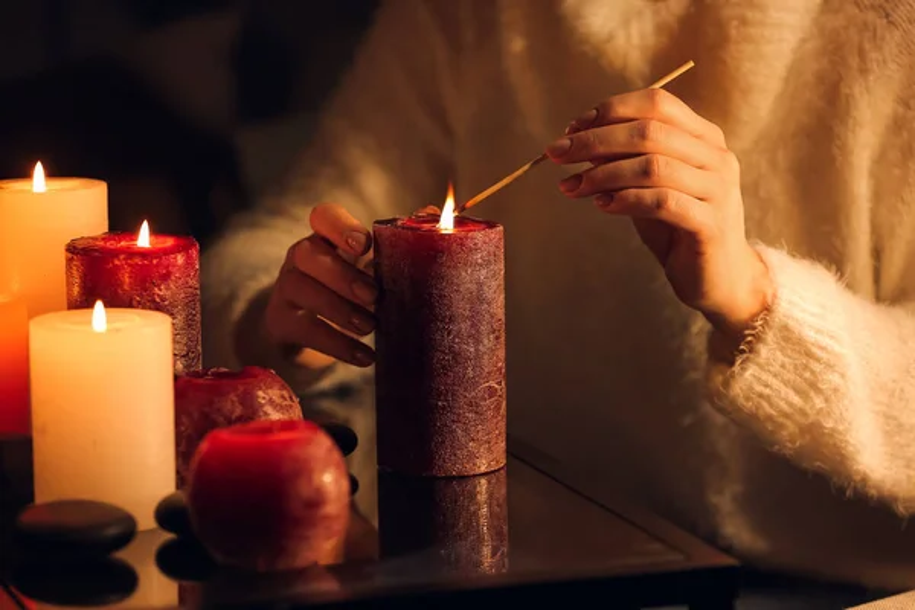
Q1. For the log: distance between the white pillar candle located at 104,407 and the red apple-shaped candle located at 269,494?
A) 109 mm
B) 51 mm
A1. A

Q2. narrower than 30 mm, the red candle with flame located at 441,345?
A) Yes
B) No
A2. B

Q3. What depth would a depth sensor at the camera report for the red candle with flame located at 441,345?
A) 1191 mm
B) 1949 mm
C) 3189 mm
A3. A

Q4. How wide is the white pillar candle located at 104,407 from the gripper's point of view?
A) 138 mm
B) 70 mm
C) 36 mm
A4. B

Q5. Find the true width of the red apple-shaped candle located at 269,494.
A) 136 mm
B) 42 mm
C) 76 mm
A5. C

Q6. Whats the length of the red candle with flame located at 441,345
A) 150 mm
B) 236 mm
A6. A

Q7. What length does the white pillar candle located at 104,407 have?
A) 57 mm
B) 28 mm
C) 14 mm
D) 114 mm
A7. D

